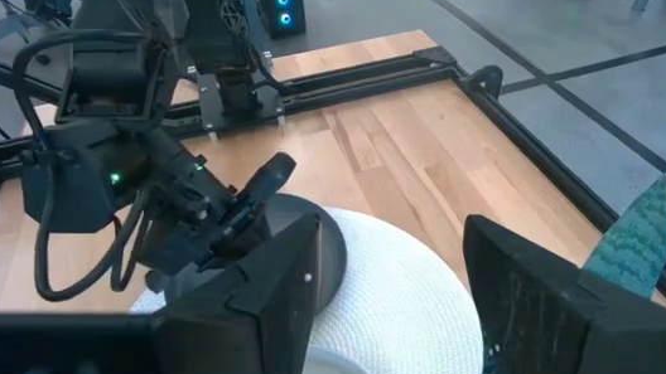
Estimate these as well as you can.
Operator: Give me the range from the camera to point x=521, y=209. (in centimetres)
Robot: About 48.6 centimetres from the camera.
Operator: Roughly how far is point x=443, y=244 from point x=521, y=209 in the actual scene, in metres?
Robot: approx 0.114 metres
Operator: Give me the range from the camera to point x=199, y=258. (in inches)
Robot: Roughly 14.2 inches.
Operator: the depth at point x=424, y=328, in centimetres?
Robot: Its depth is about 39.5 centimetres.
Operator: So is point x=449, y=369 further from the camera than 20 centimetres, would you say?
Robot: yes
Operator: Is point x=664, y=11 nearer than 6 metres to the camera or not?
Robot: yes
